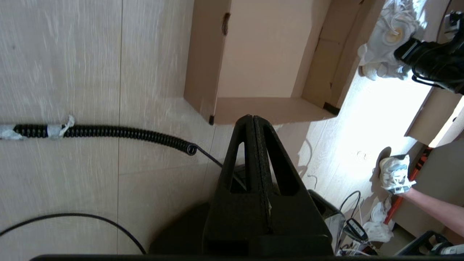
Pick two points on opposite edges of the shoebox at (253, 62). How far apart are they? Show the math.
Actual span ≈ 35.2 cm
Opposite edges: (187, 62), (358, 62)
Span in the image = 358 − 187 = 171 px
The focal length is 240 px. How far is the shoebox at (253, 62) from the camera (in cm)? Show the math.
Depth = focal length × actual span ÷ span in the image = 240 × 35.2 ÷ 171 = 49.4 cm
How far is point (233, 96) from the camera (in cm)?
53.2
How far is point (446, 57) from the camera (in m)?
0.491
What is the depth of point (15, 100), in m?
0.349
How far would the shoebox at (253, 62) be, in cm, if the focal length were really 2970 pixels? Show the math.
Depth = focal length × actual span ÷ span in the image = 2970 × 35.2 ÷ 171 = 611.4 cm
